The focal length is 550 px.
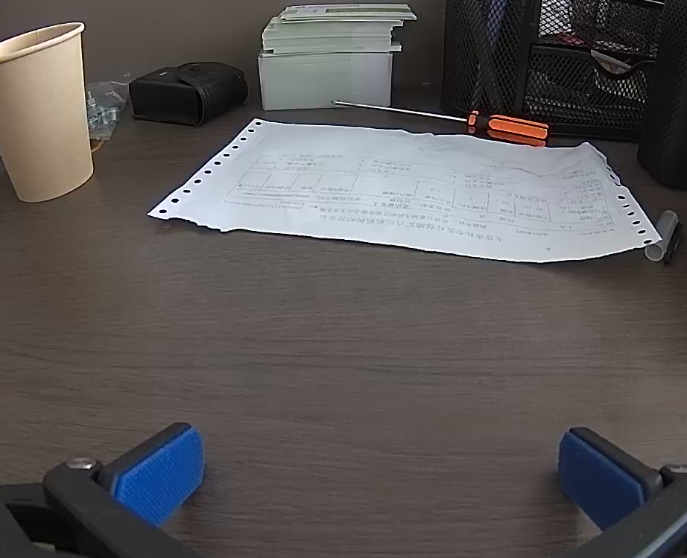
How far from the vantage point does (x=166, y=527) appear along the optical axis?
13.4 cm

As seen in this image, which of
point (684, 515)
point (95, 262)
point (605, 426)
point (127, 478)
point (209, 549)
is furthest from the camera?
point (95, 262)

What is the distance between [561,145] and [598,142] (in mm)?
34

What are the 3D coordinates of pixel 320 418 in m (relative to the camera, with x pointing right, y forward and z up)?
(-0.007, 0.166, -0.042)

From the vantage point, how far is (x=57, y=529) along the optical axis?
0.073 m

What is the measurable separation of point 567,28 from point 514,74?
49 mm

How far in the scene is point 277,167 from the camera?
1.004 feet

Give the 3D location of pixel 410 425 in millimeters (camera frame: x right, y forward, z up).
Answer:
(20, 162, -44)

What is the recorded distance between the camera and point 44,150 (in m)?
0.282

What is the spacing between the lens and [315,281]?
0.222 metres

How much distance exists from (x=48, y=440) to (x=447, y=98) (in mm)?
334

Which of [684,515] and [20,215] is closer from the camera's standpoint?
[684,515]

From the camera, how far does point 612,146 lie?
33.5 cm

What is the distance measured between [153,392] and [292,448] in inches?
2.12

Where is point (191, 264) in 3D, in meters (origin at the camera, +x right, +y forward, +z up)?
(-0.066, 0.235, 0.006)

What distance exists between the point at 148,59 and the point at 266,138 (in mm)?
165

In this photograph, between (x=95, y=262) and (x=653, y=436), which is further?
(x=95, y=262)

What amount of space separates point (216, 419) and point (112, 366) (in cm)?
4.9

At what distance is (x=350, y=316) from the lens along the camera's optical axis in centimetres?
20.4

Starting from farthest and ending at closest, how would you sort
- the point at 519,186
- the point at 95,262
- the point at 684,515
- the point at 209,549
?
the point at 519,186
the point at 95,262
the point at 209,549
the point at 684,515

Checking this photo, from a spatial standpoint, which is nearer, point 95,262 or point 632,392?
point 632,392

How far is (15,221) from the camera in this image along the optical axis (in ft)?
0.918

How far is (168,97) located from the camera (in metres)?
0.371
